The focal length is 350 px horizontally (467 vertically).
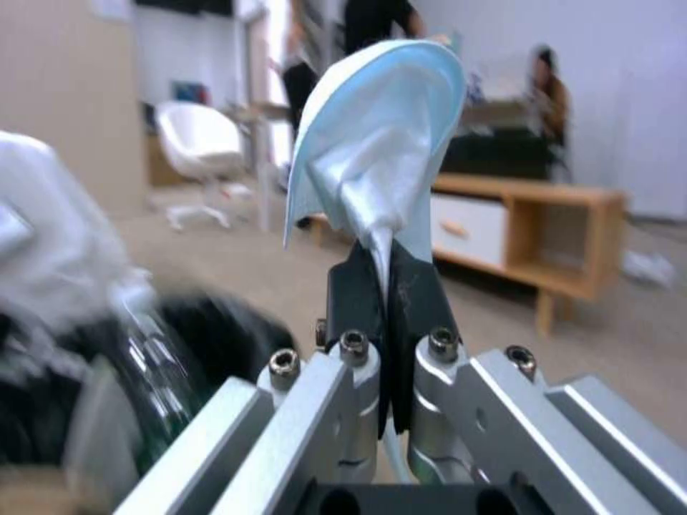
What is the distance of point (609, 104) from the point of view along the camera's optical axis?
346.8cm

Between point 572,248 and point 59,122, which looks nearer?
point 572,248

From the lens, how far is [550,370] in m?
1.080

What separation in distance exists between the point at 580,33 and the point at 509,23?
77.0 centimetres

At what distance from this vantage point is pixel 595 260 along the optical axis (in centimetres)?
111.4

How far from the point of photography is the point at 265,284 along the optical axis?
1.745 m

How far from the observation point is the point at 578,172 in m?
3.739

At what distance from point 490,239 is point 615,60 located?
3.199 metres

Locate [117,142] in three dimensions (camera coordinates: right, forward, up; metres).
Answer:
(-2.113, 3.212, 0.817)

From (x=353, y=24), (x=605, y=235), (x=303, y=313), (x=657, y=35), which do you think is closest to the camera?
(x=605, y=235)

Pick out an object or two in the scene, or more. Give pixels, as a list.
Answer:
- tissue [379, 157]

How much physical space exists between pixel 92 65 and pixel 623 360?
13.112ft

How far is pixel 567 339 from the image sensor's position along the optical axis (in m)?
1.253

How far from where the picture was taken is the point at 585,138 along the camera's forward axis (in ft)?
11.993

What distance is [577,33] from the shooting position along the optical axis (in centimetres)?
357.7

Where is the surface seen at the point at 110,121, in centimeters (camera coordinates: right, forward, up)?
(-214.7, 317.3, 95.6)

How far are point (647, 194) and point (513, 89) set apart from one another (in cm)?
152.3

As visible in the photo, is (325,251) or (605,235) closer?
(605,235)
